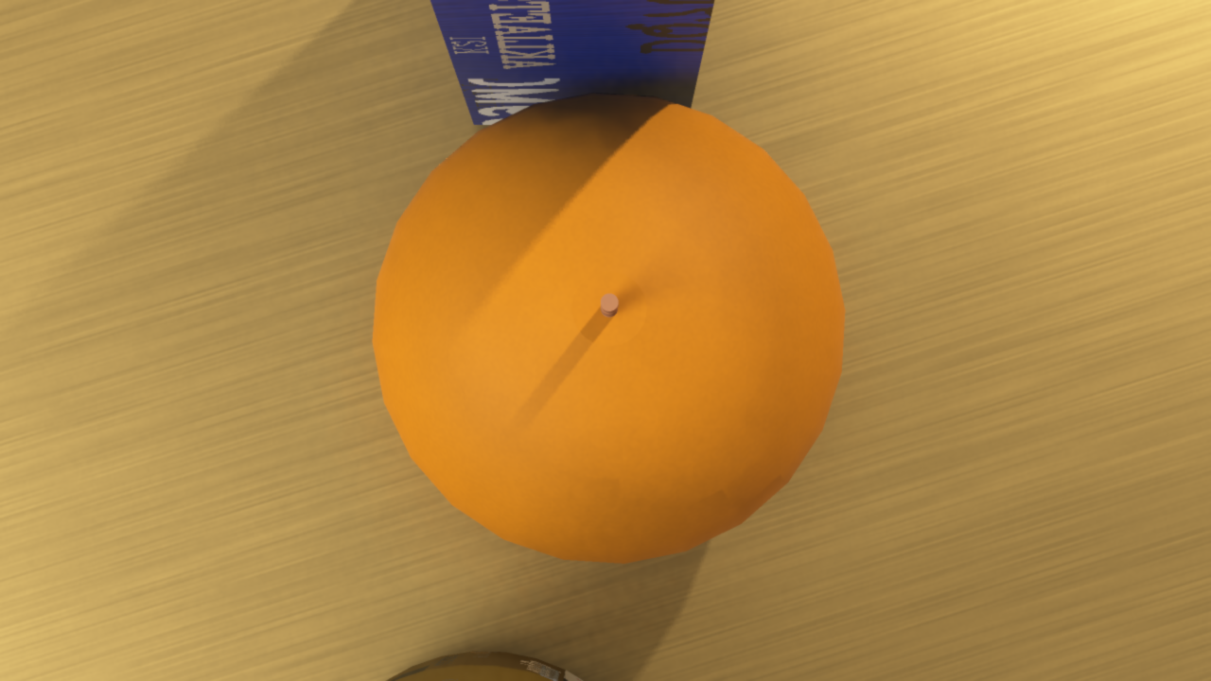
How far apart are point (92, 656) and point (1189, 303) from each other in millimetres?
206

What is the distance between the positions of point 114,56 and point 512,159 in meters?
0.100

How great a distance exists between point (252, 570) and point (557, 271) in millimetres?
100

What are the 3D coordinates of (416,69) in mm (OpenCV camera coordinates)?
(-34, -49, 378)

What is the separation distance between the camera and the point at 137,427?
1.224 ft

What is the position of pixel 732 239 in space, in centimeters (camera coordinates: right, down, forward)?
(1.9, -1.5, 31.0)

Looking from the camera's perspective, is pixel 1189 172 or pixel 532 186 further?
pixel 1189 172

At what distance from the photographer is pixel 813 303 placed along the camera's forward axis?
12.50 inches

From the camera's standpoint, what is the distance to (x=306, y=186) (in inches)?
14.81

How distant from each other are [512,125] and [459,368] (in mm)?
41

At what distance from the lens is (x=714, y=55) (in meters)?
0.378

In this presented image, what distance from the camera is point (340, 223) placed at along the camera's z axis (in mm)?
376

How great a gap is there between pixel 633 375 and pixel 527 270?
0.072ft

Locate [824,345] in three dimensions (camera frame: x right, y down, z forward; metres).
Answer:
(0.034, 0.001, 0.322)

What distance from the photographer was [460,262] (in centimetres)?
31.1

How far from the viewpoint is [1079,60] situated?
378 mm

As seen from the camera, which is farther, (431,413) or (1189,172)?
(1189,172)

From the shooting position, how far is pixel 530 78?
1.098ft

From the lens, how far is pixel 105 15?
379 millimetres

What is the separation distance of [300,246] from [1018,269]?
129 millimetres

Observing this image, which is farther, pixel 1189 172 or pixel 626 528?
pixel 1189 172
